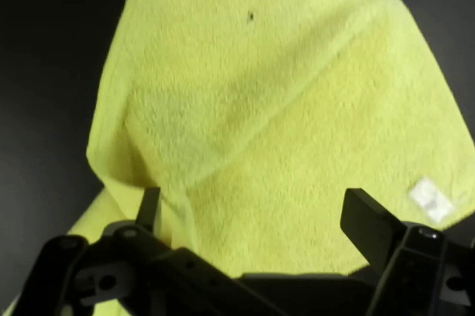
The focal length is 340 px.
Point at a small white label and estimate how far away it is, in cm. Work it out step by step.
Location: (431, 200)
Endpoints: (422, 209), (440, 192)
Size in the image = √((440 − 422)² + (209 − 192)²) = 25 px
Physical size ≈ 1.9 cm
Distance from the camera = focal length × physical size / size in the image = 340 × 1.9 / 25 = 25.8 cm
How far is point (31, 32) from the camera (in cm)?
22.8
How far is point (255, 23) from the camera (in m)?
0.225
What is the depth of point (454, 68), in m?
0.235
